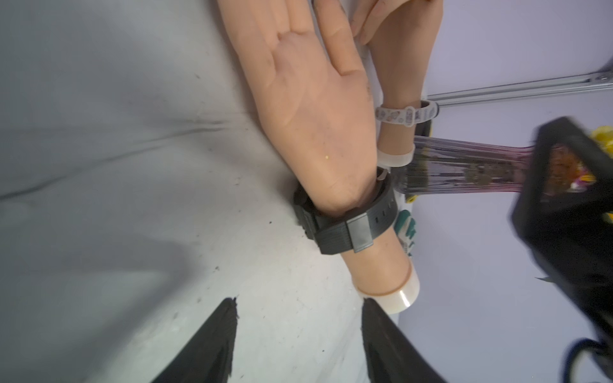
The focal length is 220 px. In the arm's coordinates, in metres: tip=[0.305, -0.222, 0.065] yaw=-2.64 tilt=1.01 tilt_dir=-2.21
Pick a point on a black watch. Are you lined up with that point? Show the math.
Black watch: pixel (348, 225)
Spot straight below the gripper: (230, 277)
Offset right in the image ~ 0.044 m
Offset up in the image ~ 0.027 m
Image right, in the arm's axes = (cos(yaw), sin(yaw)) = (cos(-2.64), sin(-2.64)) = (-0.877, -0.481)
Image up, in the arm's axes = (-sin(yaw), cos(yaw)) = (0.481, -0.877)
Move = offset right * image right + offset up * image up = 0.044 * (-0.877, -0.481) + 0.027 * (0.481, -0.877) = (-0.026, -0.045) m
Goal = tip + move = (0.305, -0.222) + (-0.026, -0.045) = (0.279, -0.267) m
Length of the move = sqrt((-0.026)**2 + (-0.045)**2) = 0.052 m
Lined up (within 0.02 m)? 0.052 >= 0.02, so no
